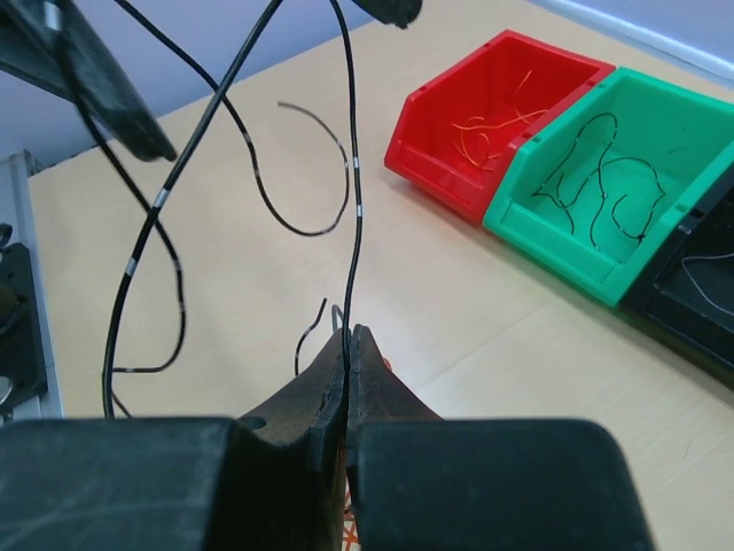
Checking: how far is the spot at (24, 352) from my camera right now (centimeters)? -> 38.9 cm
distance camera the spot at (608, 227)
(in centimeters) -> 38.3 cm
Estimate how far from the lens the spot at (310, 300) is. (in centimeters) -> 39.0 cm
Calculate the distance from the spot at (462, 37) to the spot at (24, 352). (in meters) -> 0.613 m
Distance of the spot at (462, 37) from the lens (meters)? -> 0.602 m
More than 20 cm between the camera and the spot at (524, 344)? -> yes
